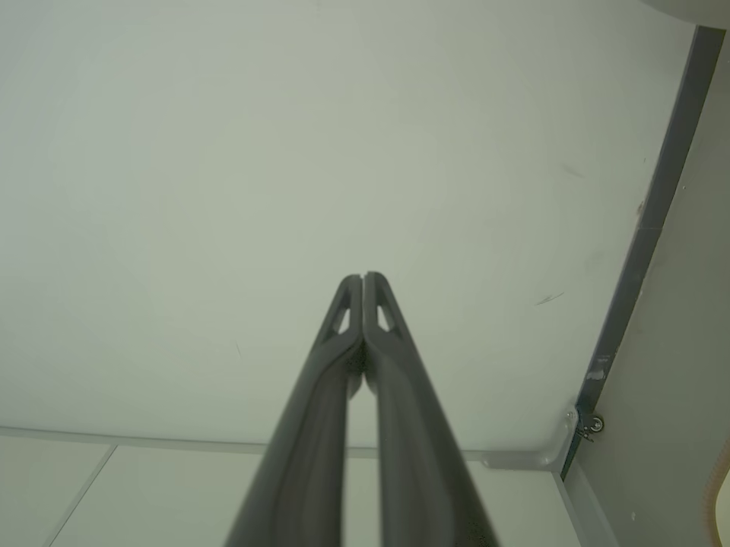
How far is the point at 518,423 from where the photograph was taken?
102.5cm

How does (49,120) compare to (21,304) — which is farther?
(21,304)

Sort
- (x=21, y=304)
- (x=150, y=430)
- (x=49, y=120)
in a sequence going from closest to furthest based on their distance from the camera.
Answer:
(x=49, y=120) < (x=21, y=304) < (x=150, y=430)

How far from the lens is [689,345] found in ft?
2.254

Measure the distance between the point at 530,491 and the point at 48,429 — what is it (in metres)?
1.418

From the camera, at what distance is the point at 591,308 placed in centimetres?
85.2

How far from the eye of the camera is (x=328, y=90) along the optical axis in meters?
0.655

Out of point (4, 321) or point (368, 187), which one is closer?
point (368, 187)

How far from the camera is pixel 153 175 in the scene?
0.713 meters

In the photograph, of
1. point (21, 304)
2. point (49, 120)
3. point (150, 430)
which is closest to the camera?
point (49, 120)

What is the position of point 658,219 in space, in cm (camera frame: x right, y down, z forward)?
(56.8, -10.5, 75.5)

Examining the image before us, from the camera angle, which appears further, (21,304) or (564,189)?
(21,304)

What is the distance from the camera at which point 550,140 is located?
69.4cm

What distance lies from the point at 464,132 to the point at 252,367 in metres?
0.706

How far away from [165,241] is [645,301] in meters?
1.015

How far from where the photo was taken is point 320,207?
2.459 feet

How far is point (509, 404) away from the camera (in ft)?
3.259

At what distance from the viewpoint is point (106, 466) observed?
94.6 centimetres

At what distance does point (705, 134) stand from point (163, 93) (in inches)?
36.58

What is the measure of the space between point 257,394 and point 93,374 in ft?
1.447

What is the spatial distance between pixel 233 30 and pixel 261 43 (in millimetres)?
45

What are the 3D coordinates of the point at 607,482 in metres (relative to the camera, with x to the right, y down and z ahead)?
(0.598, 0.515, 0.902)

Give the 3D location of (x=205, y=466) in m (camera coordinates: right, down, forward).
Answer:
(-0.433, 0.526, 0.964)
